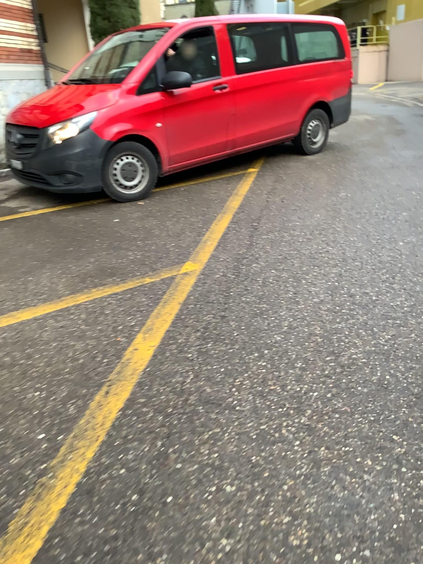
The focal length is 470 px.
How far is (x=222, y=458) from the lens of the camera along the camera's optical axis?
1.71 m

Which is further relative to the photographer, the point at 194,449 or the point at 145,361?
the point at 145,361

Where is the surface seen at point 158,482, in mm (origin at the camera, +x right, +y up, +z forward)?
(-181, -720, 1622)

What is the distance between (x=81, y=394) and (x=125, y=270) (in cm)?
140

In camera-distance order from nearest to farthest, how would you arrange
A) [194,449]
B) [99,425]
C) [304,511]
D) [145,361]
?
[304,511], [194,449], [99,425], [145,361]

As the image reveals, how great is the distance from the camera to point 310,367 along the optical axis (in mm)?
2191

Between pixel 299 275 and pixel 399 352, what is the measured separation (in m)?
1.01

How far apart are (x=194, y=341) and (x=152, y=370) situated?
306 mm

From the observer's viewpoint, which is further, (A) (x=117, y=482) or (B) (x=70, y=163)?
(B) (x=70, y=163)

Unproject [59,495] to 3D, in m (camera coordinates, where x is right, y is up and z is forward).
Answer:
(-0.52, -0.75, 1.59)

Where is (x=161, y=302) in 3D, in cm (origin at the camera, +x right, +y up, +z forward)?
(-31, -16, 289)

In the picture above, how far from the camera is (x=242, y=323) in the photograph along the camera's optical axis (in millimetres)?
2592

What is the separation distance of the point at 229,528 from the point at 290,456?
0.37 m

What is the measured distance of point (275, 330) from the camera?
2512 mm

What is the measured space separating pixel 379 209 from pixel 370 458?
3257mm

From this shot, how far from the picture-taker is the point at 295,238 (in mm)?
3820

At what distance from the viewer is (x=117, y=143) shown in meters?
4.92

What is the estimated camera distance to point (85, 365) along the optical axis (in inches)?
90.3

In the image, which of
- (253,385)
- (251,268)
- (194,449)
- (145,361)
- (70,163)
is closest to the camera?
(194,449)

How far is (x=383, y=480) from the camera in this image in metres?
1.59

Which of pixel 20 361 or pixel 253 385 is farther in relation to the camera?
pixel 20 361

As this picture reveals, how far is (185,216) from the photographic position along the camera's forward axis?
4.55 meters

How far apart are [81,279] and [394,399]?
2183 mm
